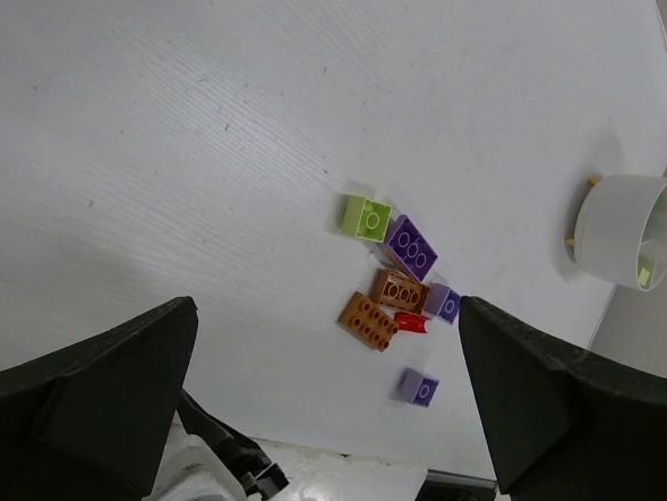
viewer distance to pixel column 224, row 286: 31 centimetres
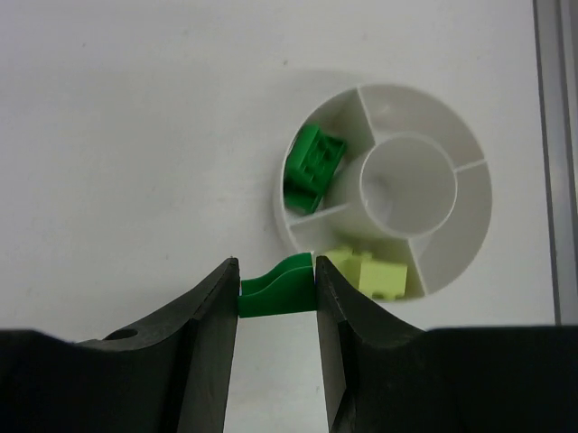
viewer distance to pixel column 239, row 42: 32 centimetres
